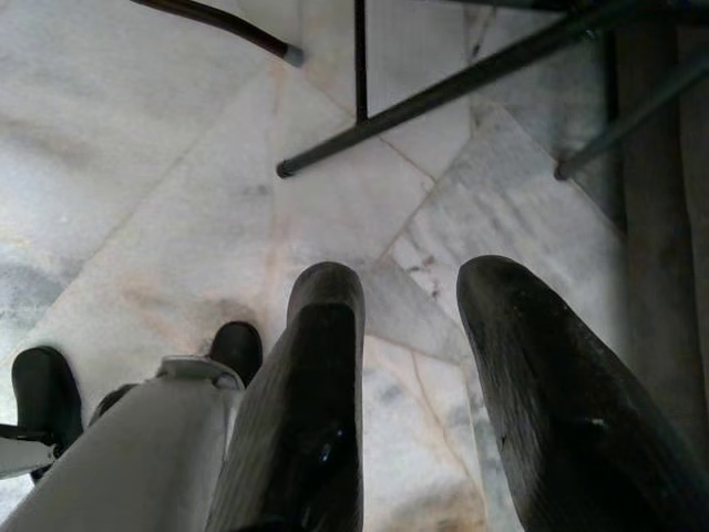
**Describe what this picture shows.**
Two dark, rounded gripper fingers point out over a pale marble-like tiled floor, with dark metal furniture legs at the top and what looks like a person's light trouser leg and dark shoes at the lower left.

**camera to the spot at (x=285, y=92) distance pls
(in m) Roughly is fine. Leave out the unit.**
0.65

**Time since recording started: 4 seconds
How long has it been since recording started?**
4 seconds

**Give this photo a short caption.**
Gripper above a marble tiled floor

